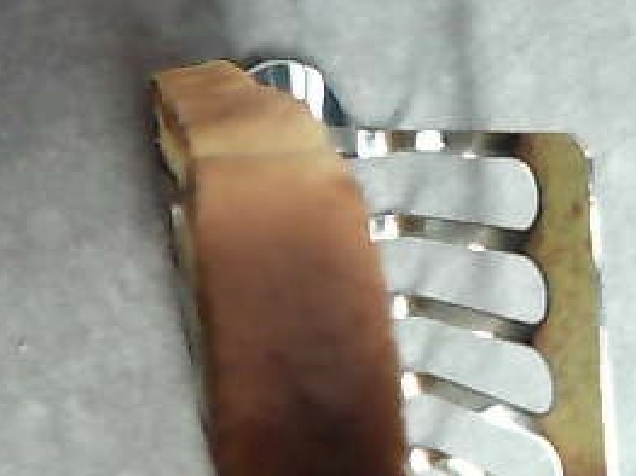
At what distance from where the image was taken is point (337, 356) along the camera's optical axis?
3.67 inches

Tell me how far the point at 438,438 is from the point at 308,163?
170mm

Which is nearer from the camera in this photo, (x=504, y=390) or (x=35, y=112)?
(x=35, y=112)

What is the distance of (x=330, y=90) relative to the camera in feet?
0.798

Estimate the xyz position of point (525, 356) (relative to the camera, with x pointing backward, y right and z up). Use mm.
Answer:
(-264, 50, -29)

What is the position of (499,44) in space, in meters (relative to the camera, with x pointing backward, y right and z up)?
(-0.257, 0.042, 0.044)

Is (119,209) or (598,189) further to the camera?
(598,189)

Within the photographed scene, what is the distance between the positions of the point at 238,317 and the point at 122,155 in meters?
0.141

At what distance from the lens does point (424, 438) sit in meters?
0.259

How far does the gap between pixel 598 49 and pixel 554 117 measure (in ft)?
0.063

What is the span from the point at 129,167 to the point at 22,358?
0.045m

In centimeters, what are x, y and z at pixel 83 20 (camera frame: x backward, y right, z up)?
(-22.3, -4.7, 4.3)

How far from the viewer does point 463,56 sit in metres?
0.254

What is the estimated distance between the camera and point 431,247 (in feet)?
0.835

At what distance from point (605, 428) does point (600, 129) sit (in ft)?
0.307

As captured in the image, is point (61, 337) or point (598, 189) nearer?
point (61, 337)

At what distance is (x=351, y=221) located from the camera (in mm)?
98

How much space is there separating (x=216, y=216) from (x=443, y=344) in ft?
0.548

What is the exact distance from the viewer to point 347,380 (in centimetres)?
9.3

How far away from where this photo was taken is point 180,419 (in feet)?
0.781

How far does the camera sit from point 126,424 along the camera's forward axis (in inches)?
9.20
